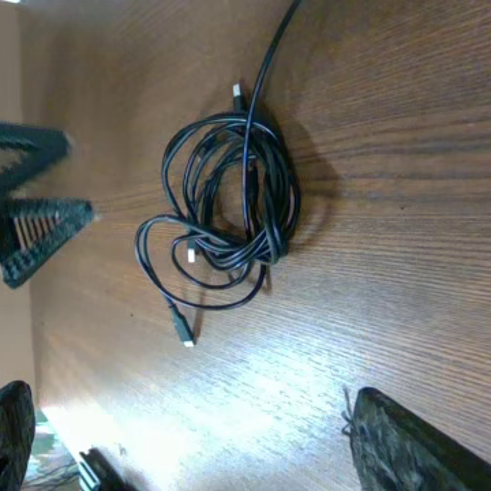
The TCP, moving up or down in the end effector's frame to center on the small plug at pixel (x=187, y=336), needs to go 15.2 cm down.
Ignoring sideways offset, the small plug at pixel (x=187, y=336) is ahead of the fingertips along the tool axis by 23.3 cm.
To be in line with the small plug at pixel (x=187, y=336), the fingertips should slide 0.9 cm left.
